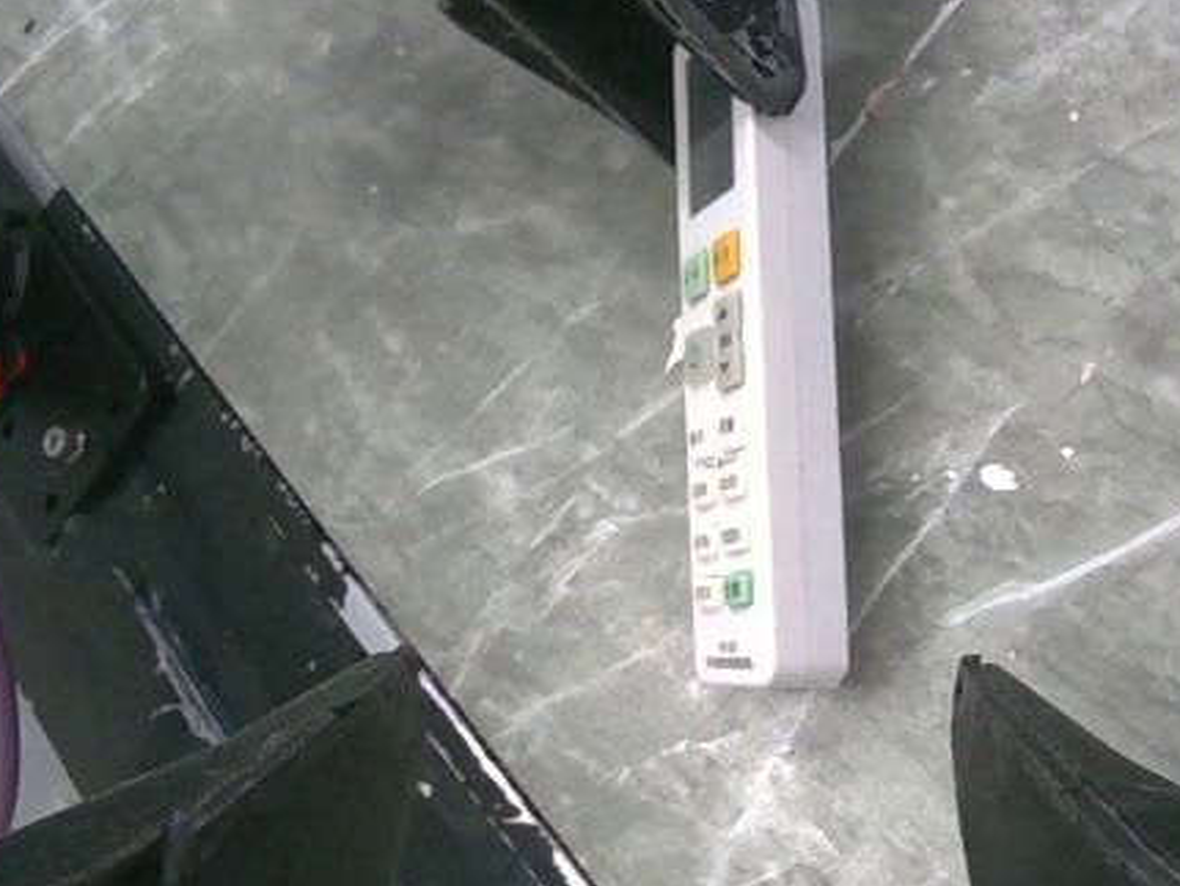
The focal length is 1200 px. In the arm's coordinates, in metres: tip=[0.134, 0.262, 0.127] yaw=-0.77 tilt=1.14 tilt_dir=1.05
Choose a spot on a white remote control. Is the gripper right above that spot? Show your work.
White remote control: at (752, 160)
Spot straight below the gripper: (969, 726)
Error right in the image ≈ -0.027 m
Error up in the image ≈ 0.114 m
Image right, in the arm's axes = (cos(yaw), sin(yaw)) = (cos(-0.77), sin(-0.77)) = (0.718, -0.696)
Image up, in the arm's axes = (-sin(yaw), cos(yaw)) = (0.696, 0.718)
Move = error right × image right + error up × image up = -0.027 × (0.718, -0.696) + 0.114 × (0.696, 0.718) = (0.060, 0.101) m
Target = tip + move = (0.134, 0.262) + (0.060, 0.101) = (0.194, 0.363) m
Length of the move = √(0.060² + 0.101²) = 0.117 m
Lined up (within 0.02 m)? 0.117 ≥ 0.02, so no
